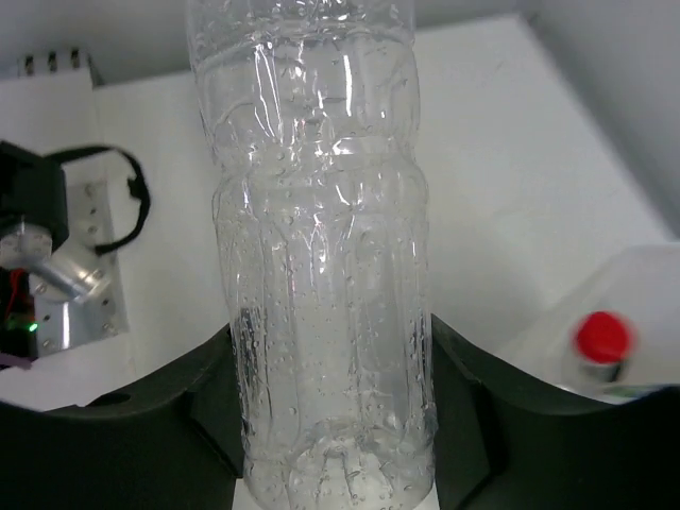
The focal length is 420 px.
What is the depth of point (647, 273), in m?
0.252
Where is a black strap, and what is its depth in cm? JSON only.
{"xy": [138, 186], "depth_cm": 51.6}
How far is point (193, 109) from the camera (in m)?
0.588
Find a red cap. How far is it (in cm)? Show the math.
Position in the image: (602, 339)
Edges: (593, 361), (616, 314)
Span in pixels = √((616 − 593)² + (361 − 314)²) = 52 px
True span ≈ 3.4 cm
Distance from the camera = focal length × true span / span in pixels = 420 × 3.4 / 52 = 27.5 cm
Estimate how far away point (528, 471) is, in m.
0.058
